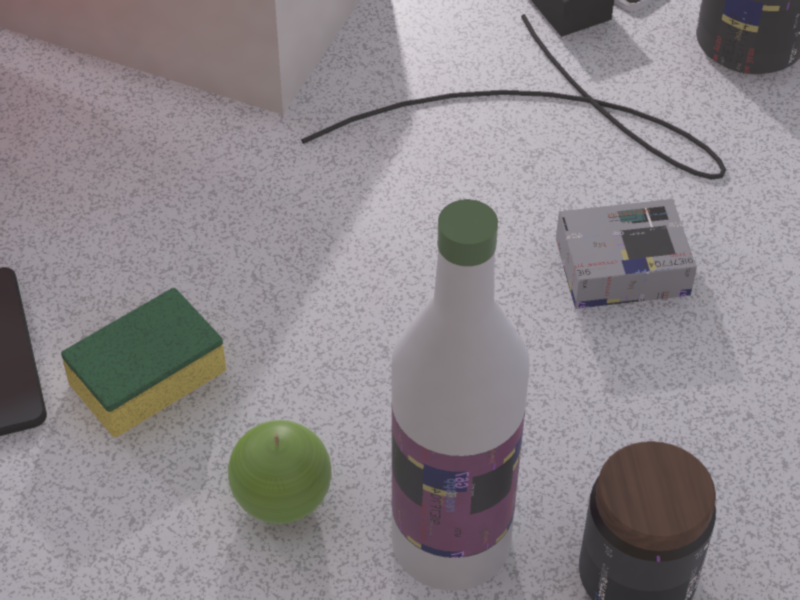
**Question:** Which object has the greater depth, the jar at column 647, row 525 or the spot at column 680, row 234?
**Answer:** spot at column 680, row 234

**Question:** Say the depth of the bottle at column 457, row 414. [mm]
**Answer:** 883

**Question:** Tell me how far into the scene the spot at column 435, row 111 sits, measured from the camera. [mm]
**Answer:** 1297

**Question:** Estimate the camera's range to the spot at column 138, row 24. [mm]
**Answer:** 1285

**Question:** Report the depth value at the box at column 625, row 253. [mm]
**Answer:** 1161

**Question:** Using depth, how far is the box at column 625, row 253 from the sponge at column 144, row 361 in mm?
**Answer:** 342

